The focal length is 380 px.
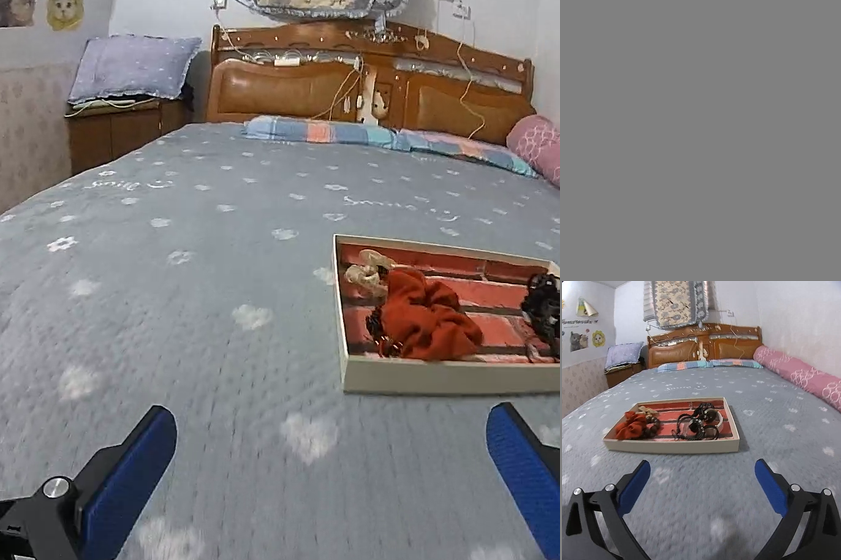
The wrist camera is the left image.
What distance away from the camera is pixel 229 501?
0.644ft

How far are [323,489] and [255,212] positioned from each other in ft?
1.657

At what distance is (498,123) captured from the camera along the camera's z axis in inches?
63.69

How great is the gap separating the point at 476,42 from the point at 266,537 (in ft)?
7.652

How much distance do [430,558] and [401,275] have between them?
0.751 feet

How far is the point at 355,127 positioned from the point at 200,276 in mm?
1297

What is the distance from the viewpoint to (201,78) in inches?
73.76

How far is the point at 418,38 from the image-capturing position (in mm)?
1644

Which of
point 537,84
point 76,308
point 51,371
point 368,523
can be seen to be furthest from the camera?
point 537,84

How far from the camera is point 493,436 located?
0.327 ft

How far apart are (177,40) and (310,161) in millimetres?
1323

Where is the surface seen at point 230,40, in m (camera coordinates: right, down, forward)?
(-0.313, -1.322, 1.789)

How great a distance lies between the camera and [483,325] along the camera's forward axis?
35.8cm

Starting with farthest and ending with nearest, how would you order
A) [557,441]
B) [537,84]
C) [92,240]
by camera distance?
1. [537,84]
2. [92,240]
3. [557,441]

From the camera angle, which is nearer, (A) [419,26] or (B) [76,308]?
(B) [76,308]

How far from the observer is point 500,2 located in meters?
1.454

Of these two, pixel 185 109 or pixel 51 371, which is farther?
pixel 185 109

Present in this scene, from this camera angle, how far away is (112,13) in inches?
69.65

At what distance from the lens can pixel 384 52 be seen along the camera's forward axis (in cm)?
171.1

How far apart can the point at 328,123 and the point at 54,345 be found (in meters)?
1.494

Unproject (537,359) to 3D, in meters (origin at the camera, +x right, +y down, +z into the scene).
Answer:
(0.254, 0.077, 0.306)

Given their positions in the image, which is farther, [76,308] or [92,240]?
[92,240]

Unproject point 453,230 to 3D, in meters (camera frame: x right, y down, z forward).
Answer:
(0.304, -0.091, 0.618)
